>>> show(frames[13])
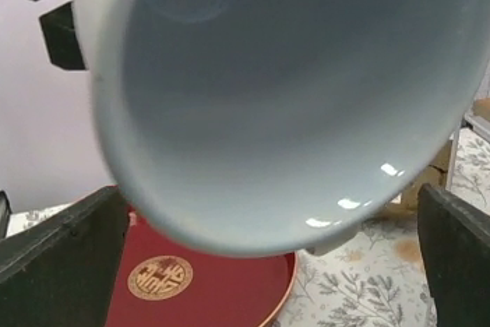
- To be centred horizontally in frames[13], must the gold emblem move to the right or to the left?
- right
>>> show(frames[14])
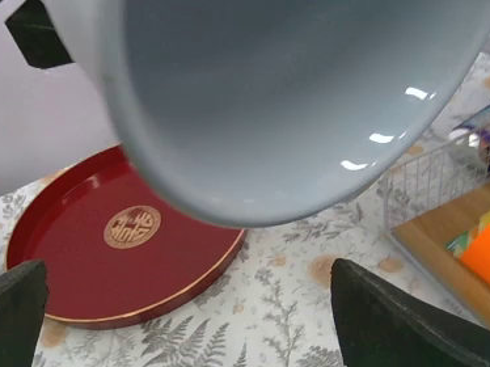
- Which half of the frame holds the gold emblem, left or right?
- left
